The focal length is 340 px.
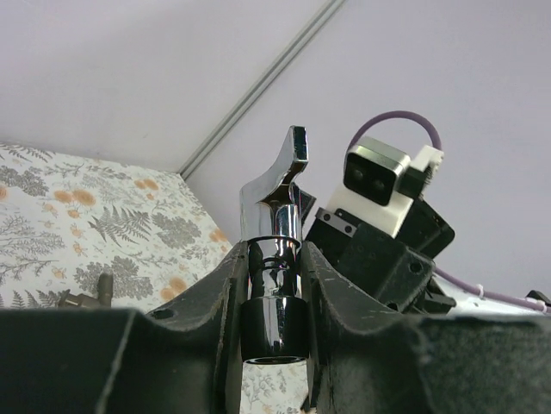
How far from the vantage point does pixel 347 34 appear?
85.8cm

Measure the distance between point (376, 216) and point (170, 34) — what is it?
1.863 ft

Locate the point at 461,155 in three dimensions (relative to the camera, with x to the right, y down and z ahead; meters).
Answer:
(0.409, -0.118, 0.757)

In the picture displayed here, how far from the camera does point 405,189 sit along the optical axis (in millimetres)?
255

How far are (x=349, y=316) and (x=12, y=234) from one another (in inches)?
21.71

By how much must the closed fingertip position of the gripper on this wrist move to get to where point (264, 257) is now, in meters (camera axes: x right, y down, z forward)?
(-0.004, -0.001, -0.023)

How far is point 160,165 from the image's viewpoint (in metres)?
0.92

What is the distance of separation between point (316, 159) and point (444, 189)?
0.32m

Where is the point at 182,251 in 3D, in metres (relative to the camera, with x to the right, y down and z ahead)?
(-0.212, 0.094, 0.732)

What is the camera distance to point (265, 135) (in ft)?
3.08

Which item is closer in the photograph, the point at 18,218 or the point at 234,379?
the point at 234,379

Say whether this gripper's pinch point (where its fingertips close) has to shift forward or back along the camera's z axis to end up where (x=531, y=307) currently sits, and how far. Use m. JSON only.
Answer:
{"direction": "forward", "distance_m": 0.256}

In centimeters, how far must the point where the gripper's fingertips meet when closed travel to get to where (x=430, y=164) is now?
16.3

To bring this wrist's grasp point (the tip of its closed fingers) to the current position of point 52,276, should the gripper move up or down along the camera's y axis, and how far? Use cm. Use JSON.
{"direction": "down", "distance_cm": 7.5}

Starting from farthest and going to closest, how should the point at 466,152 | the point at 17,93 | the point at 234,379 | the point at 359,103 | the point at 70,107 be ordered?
the point at 359,103
the point at 466,152
the point at 70,107
the point at 17,93
the point at 234,379

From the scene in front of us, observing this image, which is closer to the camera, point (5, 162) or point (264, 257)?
point (264, 257)

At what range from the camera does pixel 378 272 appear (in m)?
0.24

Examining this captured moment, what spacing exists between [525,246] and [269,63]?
2.444 feet

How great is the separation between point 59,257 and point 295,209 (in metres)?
0.49

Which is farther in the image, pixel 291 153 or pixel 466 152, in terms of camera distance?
pixel 466 152

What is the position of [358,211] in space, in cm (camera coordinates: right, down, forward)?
(6.4, 0.3, 27.7)

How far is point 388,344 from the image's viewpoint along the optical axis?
0.04 m

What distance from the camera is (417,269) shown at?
233 millimetres

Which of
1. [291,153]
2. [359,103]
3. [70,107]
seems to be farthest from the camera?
[359,103]

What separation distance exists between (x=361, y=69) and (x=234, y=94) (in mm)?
334

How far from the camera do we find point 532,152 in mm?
706

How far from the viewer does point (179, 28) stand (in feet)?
2.08
